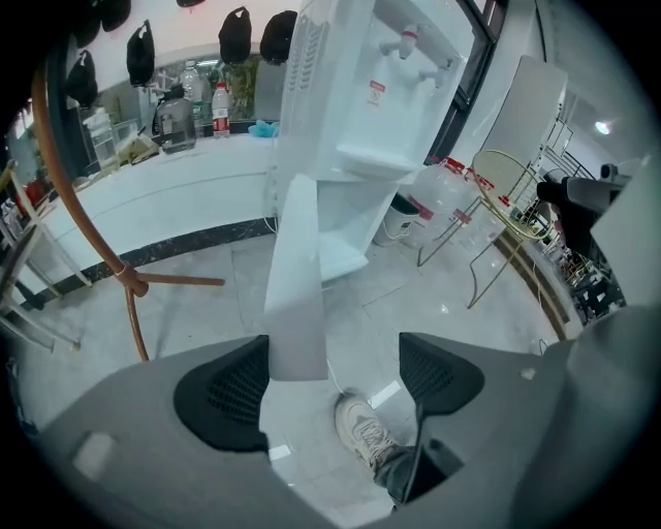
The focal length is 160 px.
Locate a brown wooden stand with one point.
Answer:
(170, 280)

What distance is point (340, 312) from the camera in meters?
0.53

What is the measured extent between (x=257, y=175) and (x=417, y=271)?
0.84 meters

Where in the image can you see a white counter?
(156,208)

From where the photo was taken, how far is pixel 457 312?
0.63m

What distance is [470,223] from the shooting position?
90.9cm

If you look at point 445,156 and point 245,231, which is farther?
point 445,156

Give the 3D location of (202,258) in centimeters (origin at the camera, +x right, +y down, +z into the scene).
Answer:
(-53.7, -0.4, 54.0)

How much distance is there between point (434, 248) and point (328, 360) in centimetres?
93.8

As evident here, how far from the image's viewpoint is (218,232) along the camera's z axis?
55.8cm

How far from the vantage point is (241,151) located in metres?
0.39

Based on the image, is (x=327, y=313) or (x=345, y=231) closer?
(x=327, y=313)

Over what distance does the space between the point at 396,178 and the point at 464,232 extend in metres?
1.12

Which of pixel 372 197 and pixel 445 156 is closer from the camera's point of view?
pixel 372 197

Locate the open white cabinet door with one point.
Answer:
(297, 280)

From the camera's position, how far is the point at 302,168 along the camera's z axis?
0.27 metres

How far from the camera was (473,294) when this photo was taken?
731mm

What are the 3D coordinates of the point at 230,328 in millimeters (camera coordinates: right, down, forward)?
(-318, 215, 417)

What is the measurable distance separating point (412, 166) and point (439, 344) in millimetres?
376

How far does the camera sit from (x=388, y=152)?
0.30 m
